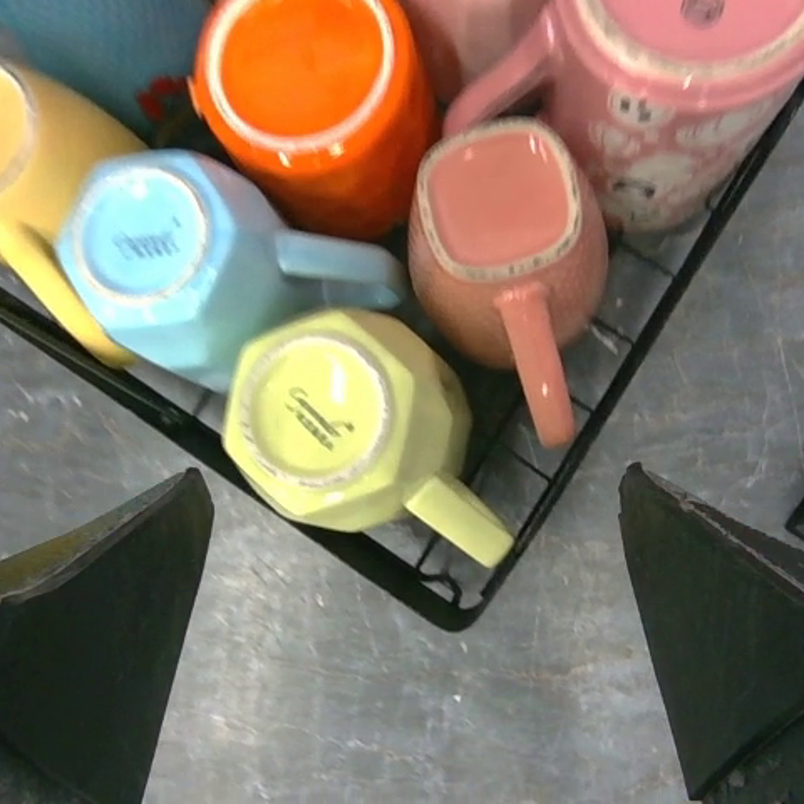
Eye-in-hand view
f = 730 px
(1) With the photo rotated by two full turns, is the pink mug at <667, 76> to the right or left of the pale yellow cup at <2, 138>?
1) left 2) right
Solution: 2
(2) If the wrist camera were rolled a full turn about its viewing axis before the shot, which side of the pink mug would the light blue cup at <185, 260> appear on, right or left?
1) right 2) left
Solution: 2
(3) If a laser dot intended for the pale yellow cup at <2, 138> fell on the light blue cup at <185, 260>, would the dot be off to the left or right of where it should be?
1) left 2) right
Solution: 2
(4) If the items were listed from top to bottom as they appear in the image, would the light blue cup at <185, 260> come after the pink mug?
1) no 2) yes
Solution: 2
(5) In top-left-origin pixel coordinates, would checking whether the y of the pale yellow cup at <2, 138> is below the y of the light blue cup at <185, 260> numerically return true?
1) yes 2) no
Solution: 1
